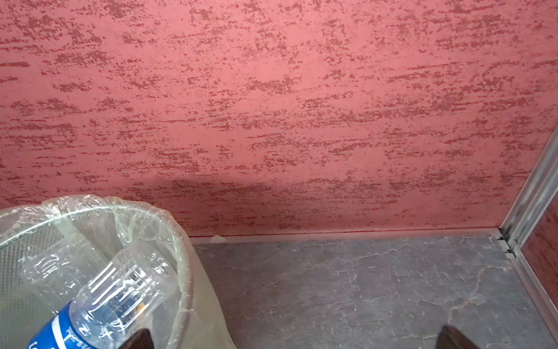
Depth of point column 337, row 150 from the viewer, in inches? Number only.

19.4

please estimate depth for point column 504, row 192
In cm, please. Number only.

53.1

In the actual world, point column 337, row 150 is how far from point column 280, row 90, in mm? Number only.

140

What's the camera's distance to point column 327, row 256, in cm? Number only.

57.4

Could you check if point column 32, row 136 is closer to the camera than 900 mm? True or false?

true

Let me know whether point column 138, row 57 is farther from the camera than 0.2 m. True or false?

true

